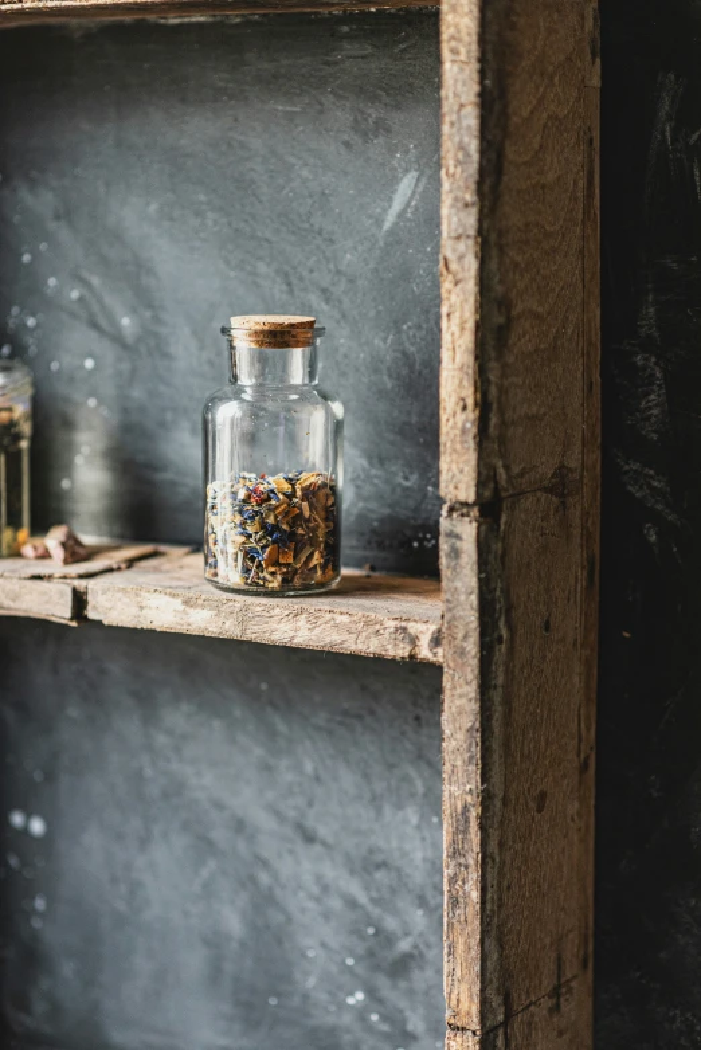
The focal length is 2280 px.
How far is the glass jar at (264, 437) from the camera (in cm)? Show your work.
Edge pixels: (273, 315), (273, 594)
Physical size ≈ 14.8 cm
Size in pixels = 594 - 315 = 279 px
Depth = focal length × physical size / size in pixels = 2280 × 14.8 / 279 = 120.9 cm
